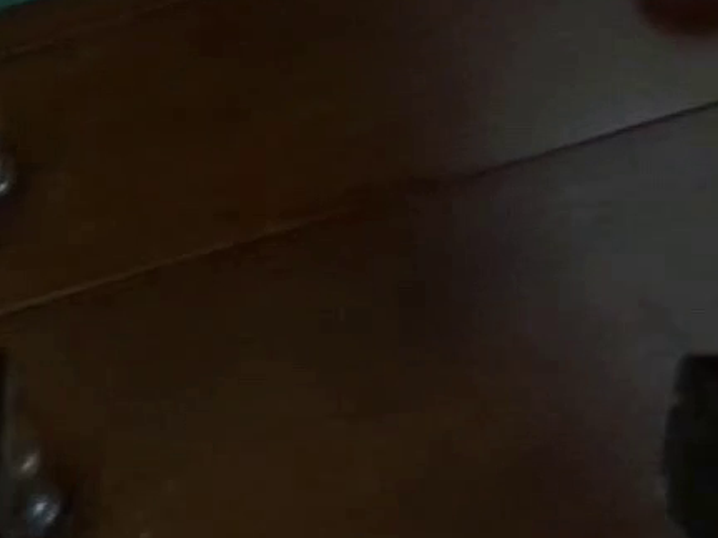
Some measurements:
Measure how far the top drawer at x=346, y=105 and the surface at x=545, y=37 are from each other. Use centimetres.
5.1 cm
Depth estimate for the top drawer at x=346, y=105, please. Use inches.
12.0 in
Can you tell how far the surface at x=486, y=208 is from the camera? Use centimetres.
27.6 cm
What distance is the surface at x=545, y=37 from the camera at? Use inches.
12.3 in
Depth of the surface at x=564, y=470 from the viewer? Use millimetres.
231 mm
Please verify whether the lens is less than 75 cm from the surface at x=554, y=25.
yes
